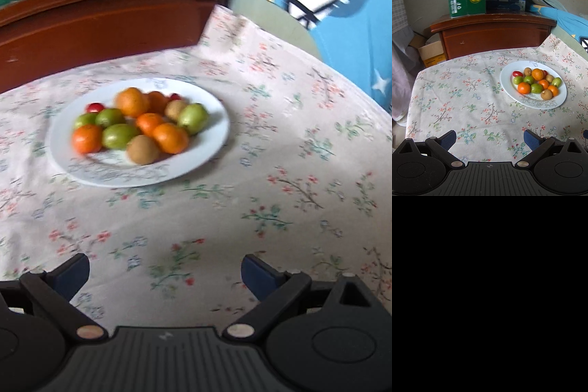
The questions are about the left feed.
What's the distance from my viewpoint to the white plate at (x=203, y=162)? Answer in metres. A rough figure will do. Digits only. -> 0.23
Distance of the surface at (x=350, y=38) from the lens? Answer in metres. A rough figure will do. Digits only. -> 0.19
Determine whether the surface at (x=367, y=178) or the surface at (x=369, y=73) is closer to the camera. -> surface at (x=369, y=73)
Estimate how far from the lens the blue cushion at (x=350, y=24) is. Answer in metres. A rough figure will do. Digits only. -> 0.18
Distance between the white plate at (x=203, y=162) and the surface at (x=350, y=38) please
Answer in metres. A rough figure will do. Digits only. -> 0.21
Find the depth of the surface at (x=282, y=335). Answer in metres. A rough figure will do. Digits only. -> 0.06
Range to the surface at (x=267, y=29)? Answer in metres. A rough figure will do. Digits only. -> 0.30
